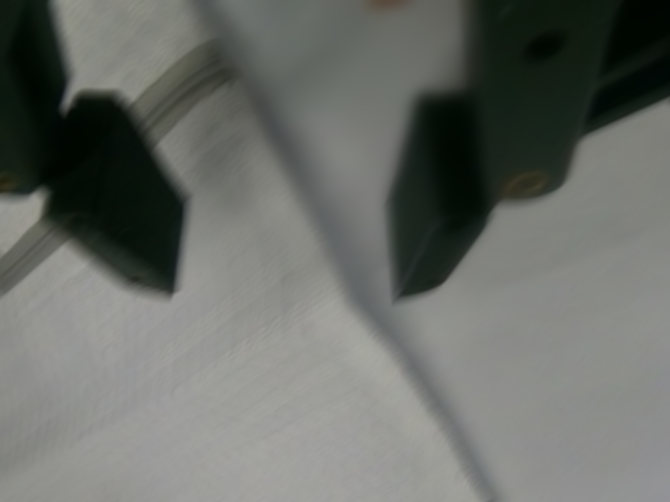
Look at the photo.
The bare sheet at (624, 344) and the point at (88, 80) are 16 centimetres apart.
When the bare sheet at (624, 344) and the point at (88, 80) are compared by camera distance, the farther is the point at (88, 80).
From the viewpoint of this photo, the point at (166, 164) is 13 centimetres away.
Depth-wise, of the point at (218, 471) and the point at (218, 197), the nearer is the point at (218, 197).
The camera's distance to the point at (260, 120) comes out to 12 centimetres.
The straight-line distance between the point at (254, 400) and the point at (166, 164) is 8 centimetres.
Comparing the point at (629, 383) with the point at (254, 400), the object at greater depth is the point at (254, 400).
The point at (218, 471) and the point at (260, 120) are 12 centimetres apart.
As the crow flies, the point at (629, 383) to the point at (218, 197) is 12 centimetres.
